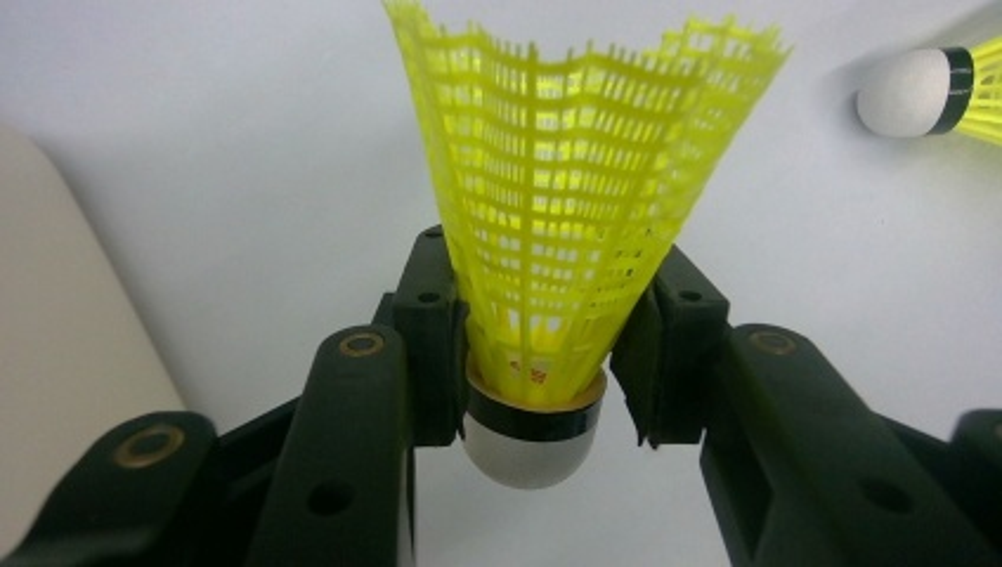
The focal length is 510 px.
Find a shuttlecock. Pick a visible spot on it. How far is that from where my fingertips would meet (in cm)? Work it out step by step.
Where the fingertips would meet: at (523, 261), depth ≈ 10.8 cm
Shuttlecock: at (929, 93), depth ≈ 15.5 cm
Ahead = object depth − fingertip depth = 15.5 − 10.8 = 4.7 cm
Right of the fingertips ≈ 12.6 cm
Down from the fingertips ≈ -5.3 cm
Straight-line distance = √(ahead² + right² + down²) = √(4.7² + 12.6² + (-5.3)²) = 14.5 cm
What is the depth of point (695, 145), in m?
0.065
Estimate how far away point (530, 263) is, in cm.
7.0
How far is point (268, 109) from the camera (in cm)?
17.2
